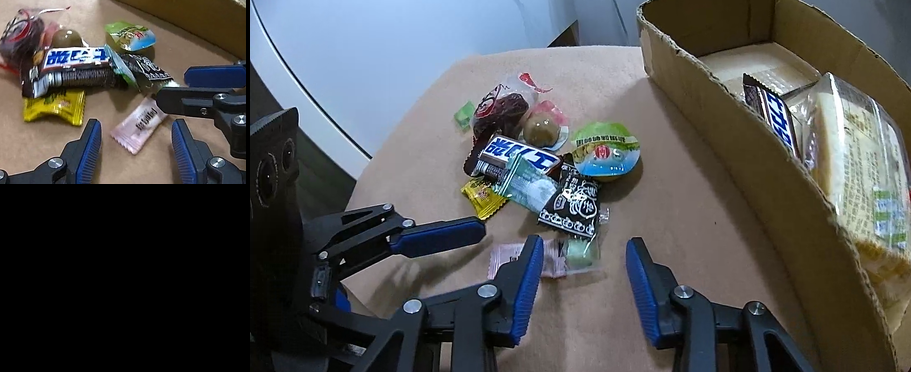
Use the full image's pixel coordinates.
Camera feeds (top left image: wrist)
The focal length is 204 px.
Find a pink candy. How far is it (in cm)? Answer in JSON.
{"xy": [139, 125], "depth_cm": 13.9}
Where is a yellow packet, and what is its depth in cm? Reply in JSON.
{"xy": [54, 106], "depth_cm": 12.5}
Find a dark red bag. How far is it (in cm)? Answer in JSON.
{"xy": [22, 37], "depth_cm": 13.1}
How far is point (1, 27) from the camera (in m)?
0.172
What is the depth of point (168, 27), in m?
0.221
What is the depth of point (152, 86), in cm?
14.7
